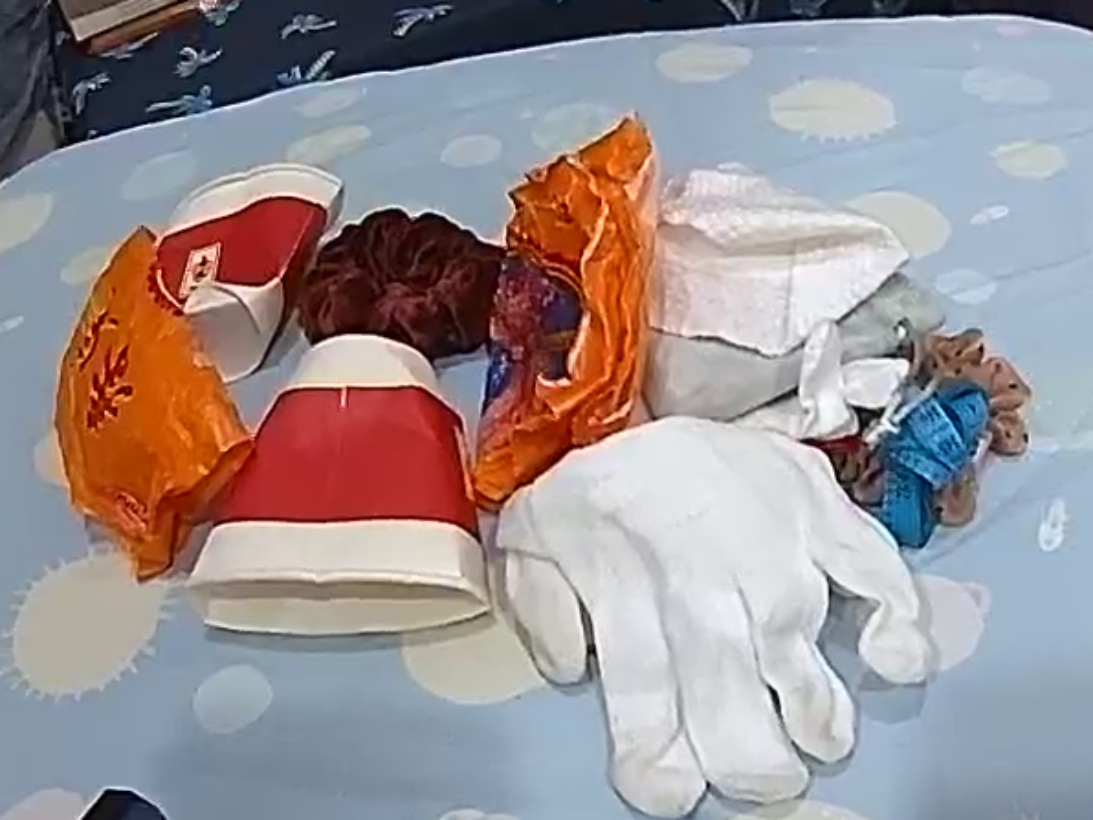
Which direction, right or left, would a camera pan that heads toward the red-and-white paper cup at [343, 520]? left
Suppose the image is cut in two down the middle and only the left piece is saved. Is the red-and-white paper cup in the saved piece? yes
